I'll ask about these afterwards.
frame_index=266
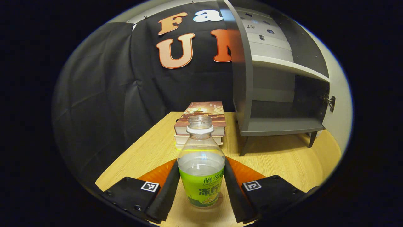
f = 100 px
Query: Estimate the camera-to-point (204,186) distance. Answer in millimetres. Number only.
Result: 100
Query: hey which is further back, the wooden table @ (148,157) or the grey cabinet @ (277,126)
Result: wooden table
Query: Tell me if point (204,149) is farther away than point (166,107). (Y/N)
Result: N
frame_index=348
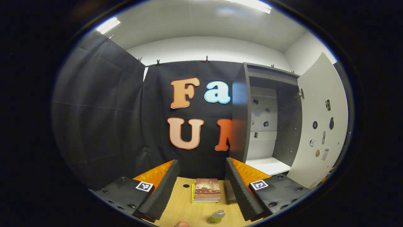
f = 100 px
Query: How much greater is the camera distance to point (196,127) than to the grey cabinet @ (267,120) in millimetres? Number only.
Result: 215
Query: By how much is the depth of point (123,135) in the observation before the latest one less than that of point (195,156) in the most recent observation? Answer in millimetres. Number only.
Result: 246
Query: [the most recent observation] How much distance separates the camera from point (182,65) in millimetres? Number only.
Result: 974
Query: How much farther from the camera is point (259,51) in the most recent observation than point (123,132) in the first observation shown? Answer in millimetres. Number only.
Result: 573
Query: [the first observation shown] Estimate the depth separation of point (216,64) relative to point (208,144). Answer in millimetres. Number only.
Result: 452
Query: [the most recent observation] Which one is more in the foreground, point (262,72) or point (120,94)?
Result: point (262,72)
